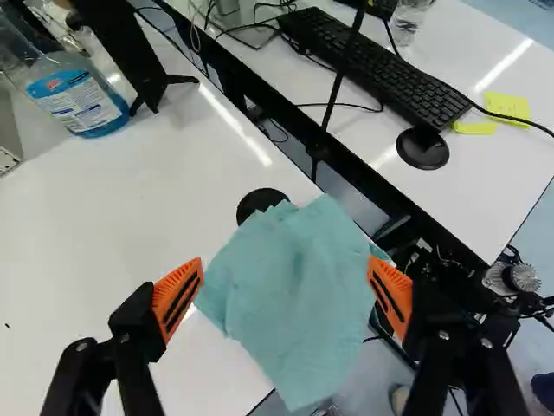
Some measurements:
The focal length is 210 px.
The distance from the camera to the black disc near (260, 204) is 33 cm.
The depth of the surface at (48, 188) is 35 cm.
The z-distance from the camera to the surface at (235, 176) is 35 cm.
